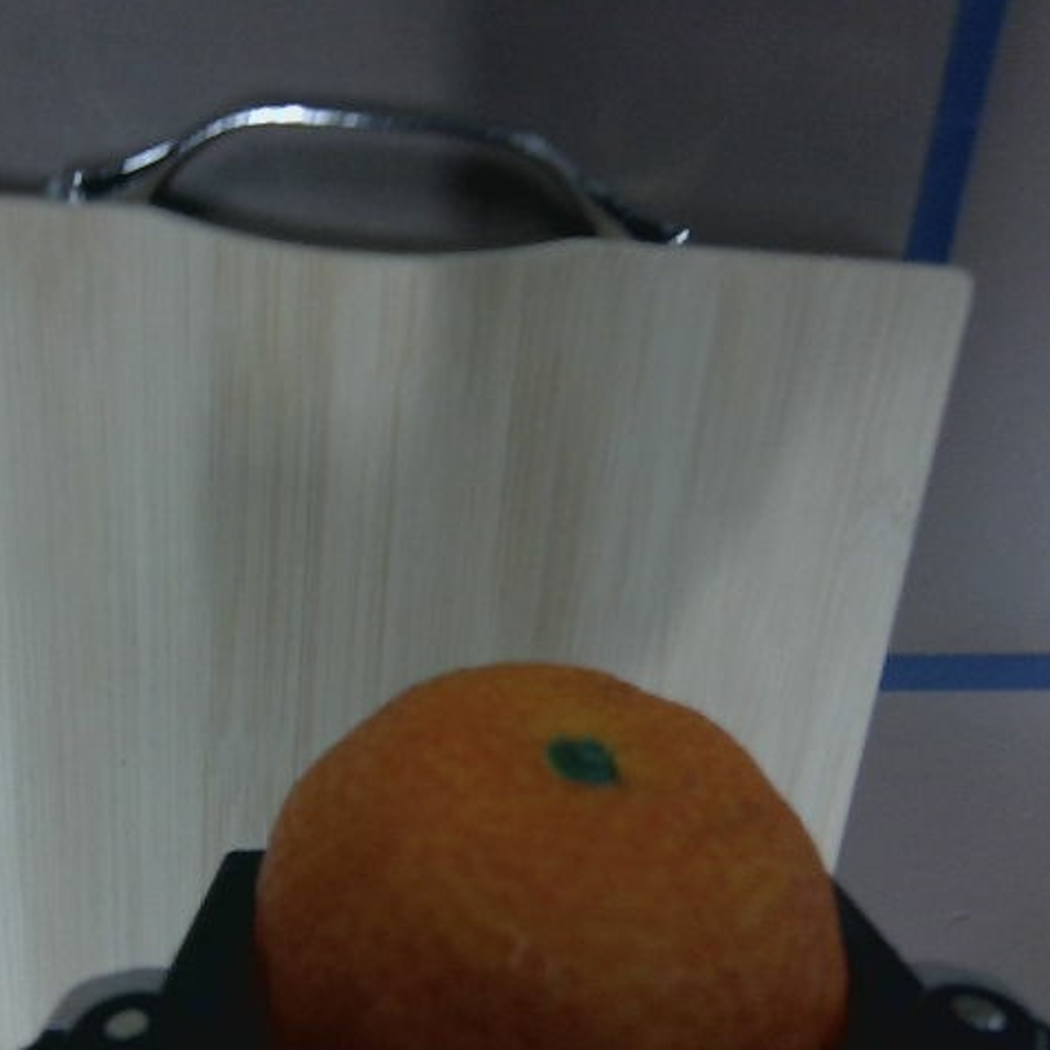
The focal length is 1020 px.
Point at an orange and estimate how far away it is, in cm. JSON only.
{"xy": [536, 861], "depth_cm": 11.2}
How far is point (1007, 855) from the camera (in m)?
0.28
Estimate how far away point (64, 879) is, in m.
0.23
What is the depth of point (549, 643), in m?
0.23
